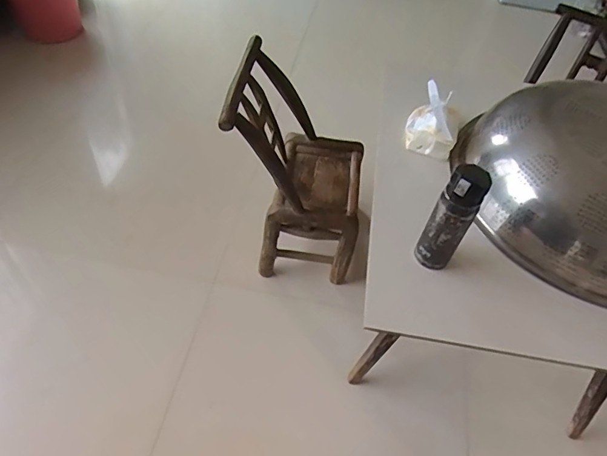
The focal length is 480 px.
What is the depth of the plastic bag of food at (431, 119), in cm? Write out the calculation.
Edge pixels: (451, 91), (419, 154)
True size ≈ 15.7 cm
Size in the image = sqrt((451 - 419)^2 + (154 - 91)^2) = 71 px
Distance = focal length * true size / size in the image = 480 * 15.7 / 71 = 106.1 cm
